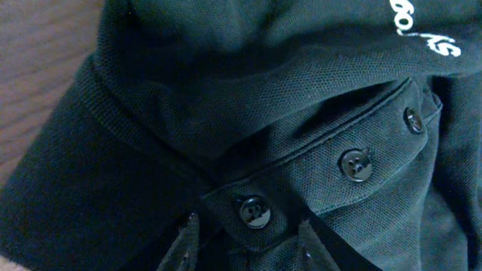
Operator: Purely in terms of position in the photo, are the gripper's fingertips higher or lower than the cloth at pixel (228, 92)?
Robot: Lower.
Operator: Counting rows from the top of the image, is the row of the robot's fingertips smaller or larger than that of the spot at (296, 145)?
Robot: Larger.
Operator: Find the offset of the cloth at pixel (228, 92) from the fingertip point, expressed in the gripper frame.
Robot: Left by 4 mm, up by 49 mm and forward by 9 mm.
